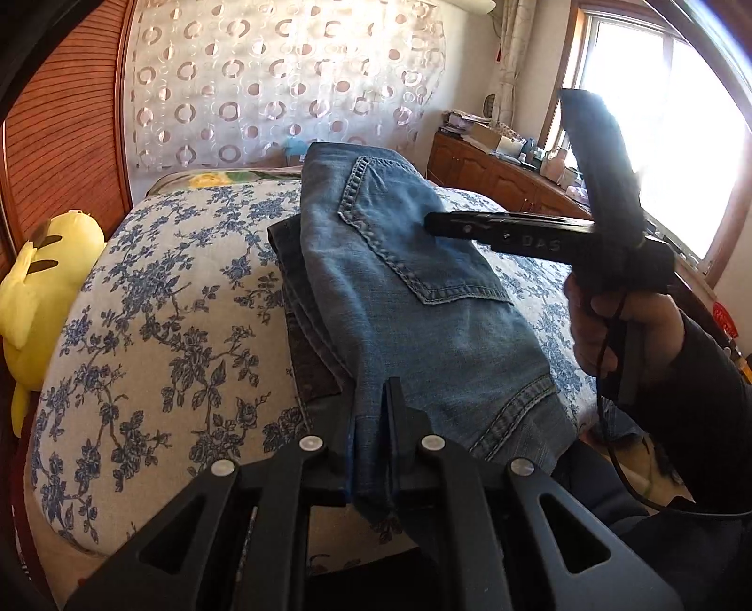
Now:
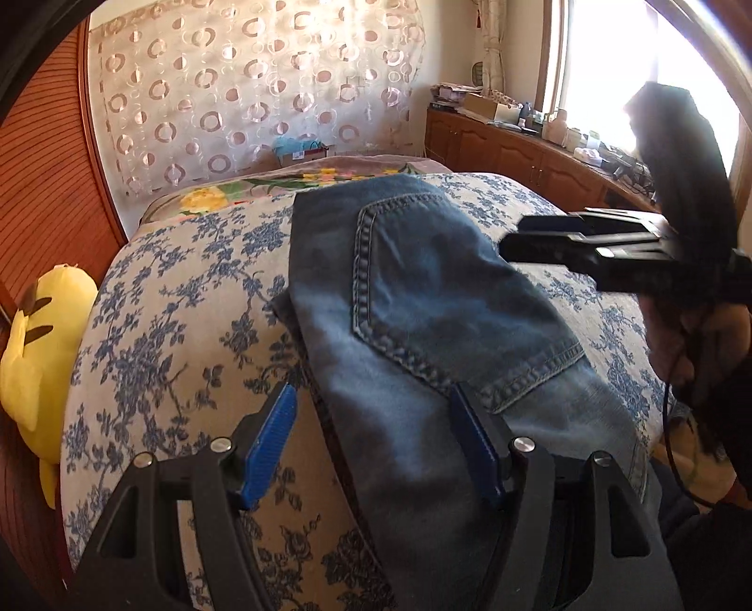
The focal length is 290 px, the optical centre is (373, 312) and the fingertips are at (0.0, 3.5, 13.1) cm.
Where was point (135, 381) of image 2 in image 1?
[143, 291]
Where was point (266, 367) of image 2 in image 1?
[253, 291]
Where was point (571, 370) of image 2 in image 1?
[498, 304]
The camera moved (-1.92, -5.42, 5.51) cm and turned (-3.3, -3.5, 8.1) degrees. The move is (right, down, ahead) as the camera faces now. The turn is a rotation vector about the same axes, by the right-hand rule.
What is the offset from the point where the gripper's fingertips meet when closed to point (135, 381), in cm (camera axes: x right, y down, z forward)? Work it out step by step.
Match in image 1: (143, 291)
Lens distortion: too large to triangulate
Estimated depth ~ 15.8 cm
Right of the camera ~ -18.0 cm
Down from the camera ~ 5.2 cm
From the fingertips = (right, down, depth) - fingertips = (-18.0, 5.2, 15.8) - (0.0, 3.5, 13.1) = (-18.0, 1.7, 2.7) cm
Between the fingers? no
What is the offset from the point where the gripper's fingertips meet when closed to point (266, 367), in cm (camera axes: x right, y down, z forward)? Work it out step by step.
Match in image 1: (253, 291)
Lens distortion: small
Corrected for the turn = (253, 291) rotated by (3.3, 3.5, -8.1) degrees = (270, 290)
Disparity in y = 290 - 367 = -77 px
Pixels from centre = 290 - 312 = -22 px
Depth = (focal length * move down - pixels from centre * move ahead) / disparity = (290 * (-5.42) - (-22) * 5.51) / (-77) = (-1571.8 - (-121.22)) / (-77) = -1450.58 / (-77) = 18.8 cm
Right of the camera ~ -7.4 cm
Down from the camera ~ 3.8 cm
From the fingertips = (right, down, depth) - fingertips = (-7.4, 3.8, 18.8) - (0.0, 3.5, 13.1) = (-7.4, 0.3, 5.7) cm
Between the fingers? no
